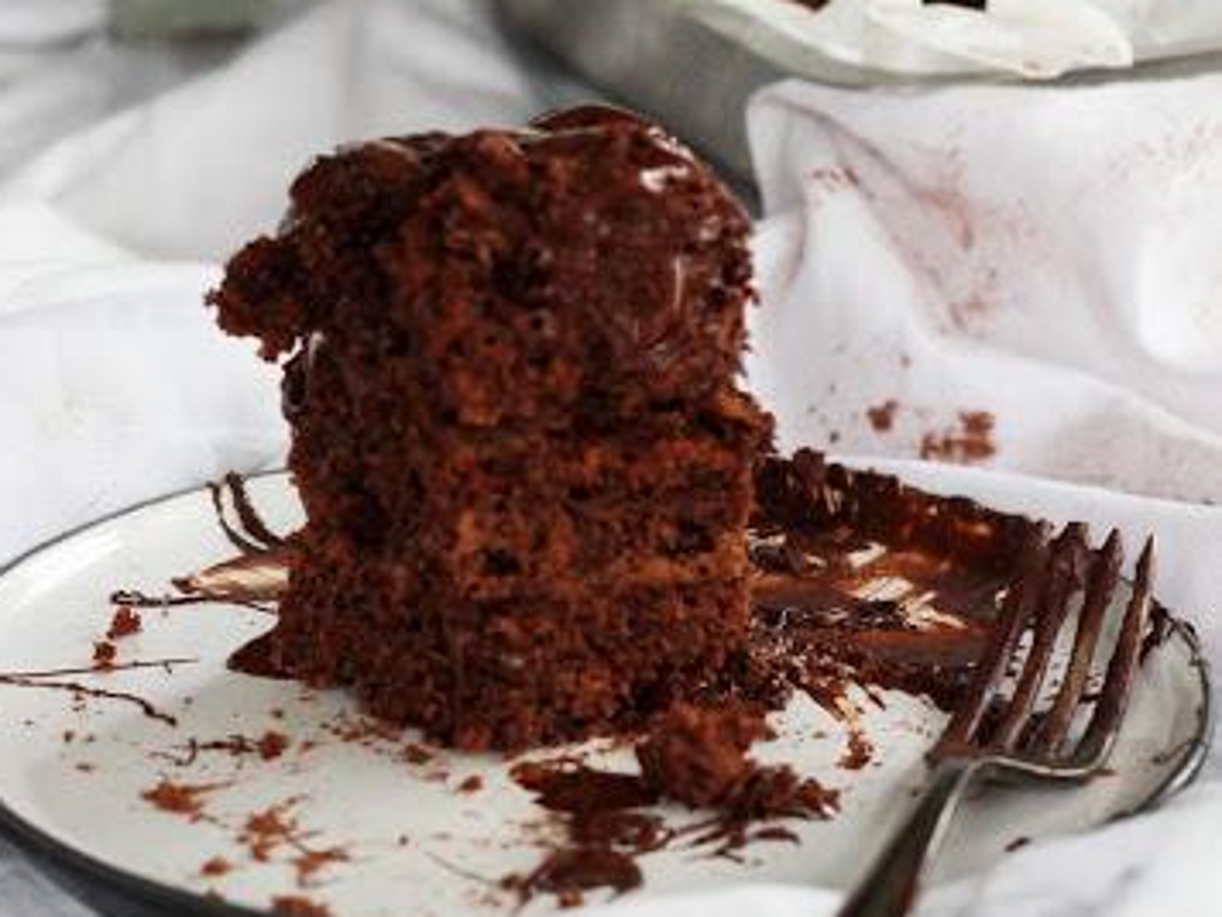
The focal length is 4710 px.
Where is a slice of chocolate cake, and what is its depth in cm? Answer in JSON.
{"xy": [513, 424], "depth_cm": 77.9}
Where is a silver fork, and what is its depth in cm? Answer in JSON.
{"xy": [966, 753], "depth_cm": 72.8}
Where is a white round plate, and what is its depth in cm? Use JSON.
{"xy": [341, 784], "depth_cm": 75.4}
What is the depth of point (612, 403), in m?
0.785
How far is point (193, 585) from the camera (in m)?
0.824
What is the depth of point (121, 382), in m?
0.891
